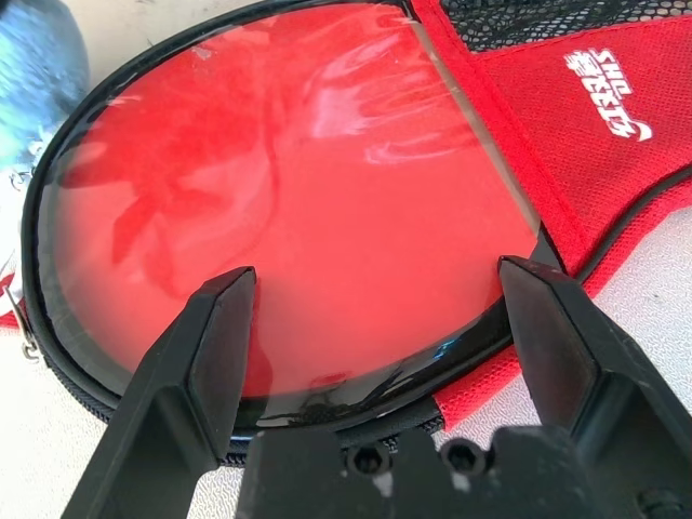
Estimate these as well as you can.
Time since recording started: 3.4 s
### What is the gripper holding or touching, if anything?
Nothing is clearly gripped; its fingers are apart over the red case

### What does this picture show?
A black two-fingered gripper is over a red and black case with a clear plastic window, lying on a pale textured surface.

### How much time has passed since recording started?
3.4 s

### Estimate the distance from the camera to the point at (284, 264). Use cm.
about 14.4 cm

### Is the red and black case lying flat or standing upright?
Lying flat

